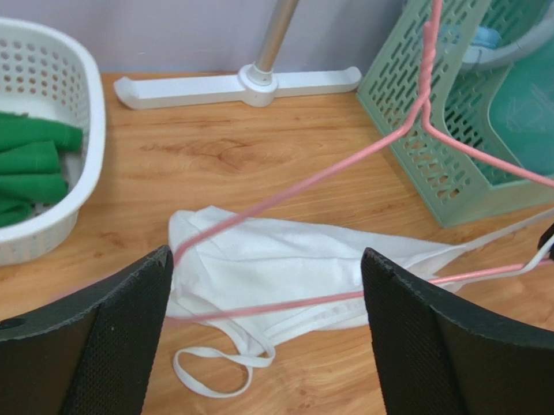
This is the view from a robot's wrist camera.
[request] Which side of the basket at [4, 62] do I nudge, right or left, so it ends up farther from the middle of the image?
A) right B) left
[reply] A
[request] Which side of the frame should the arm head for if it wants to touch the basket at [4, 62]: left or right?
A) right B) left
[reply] B
